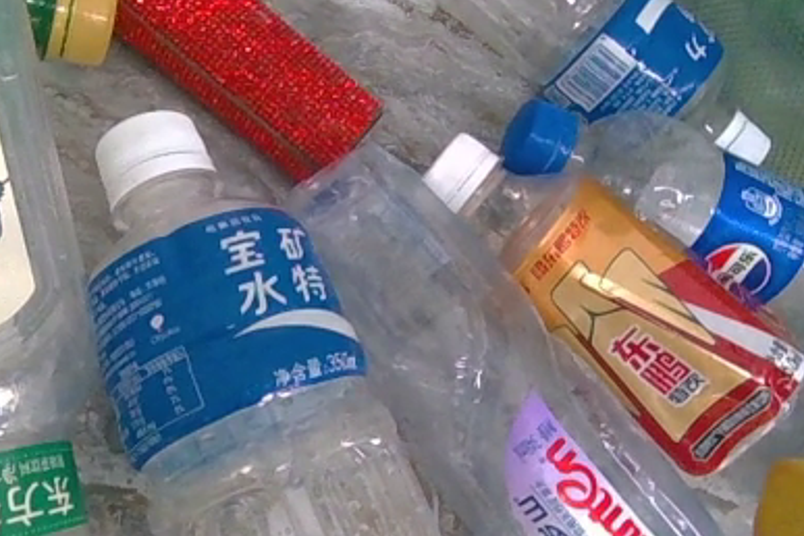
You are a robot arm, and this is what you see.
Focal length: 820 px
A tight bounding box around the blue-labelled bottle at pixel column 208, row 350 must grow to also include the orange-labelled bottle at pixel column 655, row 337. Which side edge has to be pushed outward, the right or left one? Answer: right
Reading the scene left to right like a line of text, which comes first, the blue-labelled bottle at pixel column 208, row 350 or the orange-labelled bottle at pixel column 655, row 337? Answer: the blue-labelled bottle
